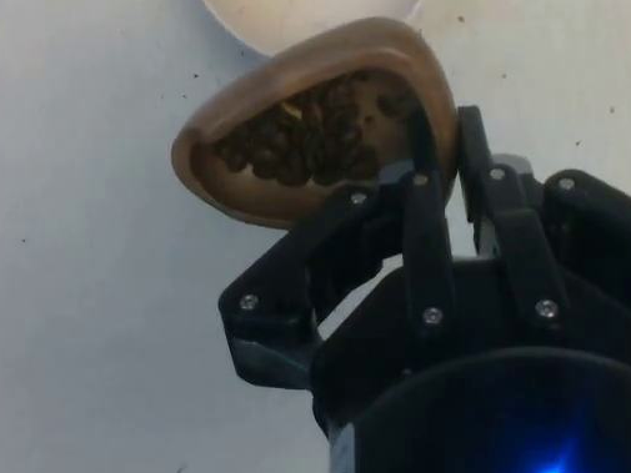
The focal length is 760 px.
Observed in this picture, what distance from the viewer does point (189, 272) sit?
0.51 meters

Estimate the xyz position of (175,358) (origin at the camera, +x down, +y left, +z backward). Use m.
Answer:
(0.088, 0.101, -0.551)

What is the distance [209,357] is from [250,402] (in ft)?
0.16

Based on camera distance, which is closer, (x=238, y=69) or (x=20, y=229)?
(x=238, y=69)

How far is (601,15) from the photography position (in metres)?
0.42

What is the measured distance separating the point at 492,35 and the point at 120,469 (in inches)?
16.95

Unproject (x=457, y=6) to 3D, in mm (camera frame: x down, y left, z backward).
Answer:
(-127, -79, -420)

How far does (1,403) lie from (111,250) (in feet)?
0.55

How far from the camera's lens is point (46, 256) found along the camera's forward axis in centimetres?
51.3

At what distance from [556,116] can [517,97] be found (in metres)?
0.03

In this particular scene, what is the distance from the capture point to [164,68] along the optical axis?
0.45m

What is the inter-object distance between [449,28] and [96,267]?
27.5 cm

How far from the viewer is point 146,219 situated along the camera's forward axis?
495mm

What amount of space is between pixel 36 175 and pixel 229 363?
7.22 inches

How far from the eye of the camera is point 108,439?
592mm

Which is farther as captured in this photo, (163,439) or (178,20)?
(163,439)

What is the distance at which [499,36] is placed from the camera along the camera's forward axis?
427 mm

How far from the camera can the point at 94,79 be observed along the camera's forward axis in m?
0.45

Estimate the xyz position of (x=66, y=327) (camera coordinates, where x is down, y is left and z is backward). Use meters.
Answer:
(0.064, 0.173, -0.540)

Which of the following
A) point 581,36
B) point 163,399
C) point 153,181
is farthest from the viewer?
point 163,399

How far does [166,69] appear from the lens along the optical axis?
0.45m

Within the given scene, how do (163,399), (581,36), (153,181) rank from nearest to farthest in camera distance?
(581,36) → (153,181) → (163,399)

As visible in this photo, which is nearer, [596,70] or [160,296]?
[596,70]
